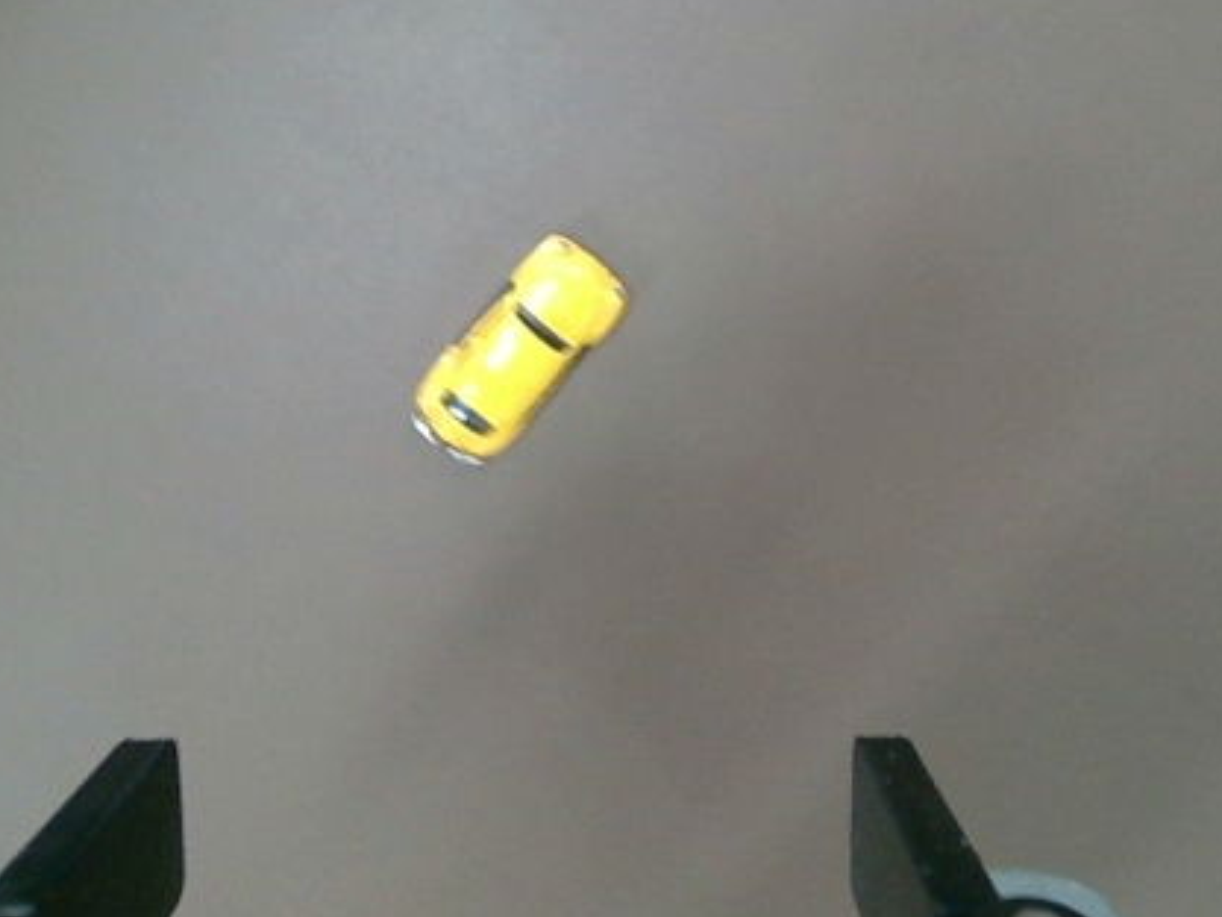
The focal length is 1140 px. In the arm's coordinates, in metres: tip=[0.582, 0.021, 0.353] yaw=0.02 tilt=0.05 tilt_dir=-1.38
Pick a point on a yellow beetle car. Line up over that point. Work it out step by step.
Yellow beetle car: at (559, 307)
Where the gripper would land: (560, 362)
Offset right in the image ≈ 0.000 m
Offset up in the image ≈ 0.024 m
Image right, in the arm's axes = (cos(yaw), sin(yaw)) = (cos(0.02), sin(0.02)) = (1.000, 0.020)
Image up, in the arm's axes = (-sin(yaw), cos(yaw)) = (-0.020, 1.000)
Move = offset right * image right + offset up * image up = 0.000 * (1.000, 0.020) + 0.024 * (-0.020, 1.000) = (0.000, 0.024) m
Target = tip + move = (0.582, 0.021) + (0.000, 0.024) = (0.582, 0.045) m
Distance to move = sqrt(0.000^2 + 0.024^2) = 0.024 m
Lined up before the move (within 0.02 m)? 0.024 >= 0.02, so no
